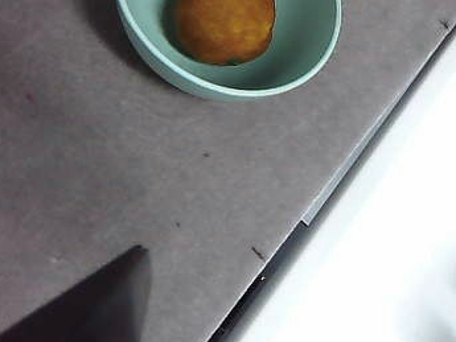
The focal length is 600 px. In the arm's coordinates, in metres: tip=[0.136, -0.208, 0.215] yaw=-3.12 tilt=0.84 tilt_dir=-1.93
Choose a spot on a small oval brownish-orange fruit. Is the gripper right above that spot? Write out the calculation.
Small oval brownish-orange fruit: pixel (224, 1)
Going straight down, the gripper lands at: (155, 328)
Error right in the image ≈ 0.012 m
Error up in the image ≈ 0.156 m
Image right, in the arm's axes = (cos(yaw), sin(yaw)) = (cos(-3.12), sin(-3.12)) = (-1.000, -0.022)
Image up, in the arm's axes = (-sin(yaw), cos(yaw)) = (0.022, -1.000)
Move = error right × image right + error up × image up = 0.012 × (-1.000, -0.022) + 0.156 × (0.022, -1.000) = (-0.009, -0.156) m
New position = tip + move = (0.136, -0.208) + (-0.009, -0.156) = (0.127, -0.364) m
Distance to move = √((-0.009)² + (-0.156)²) = 0.156 m
Lined up (within 0.02 m)? 0.156 ≥ 0.02, so no
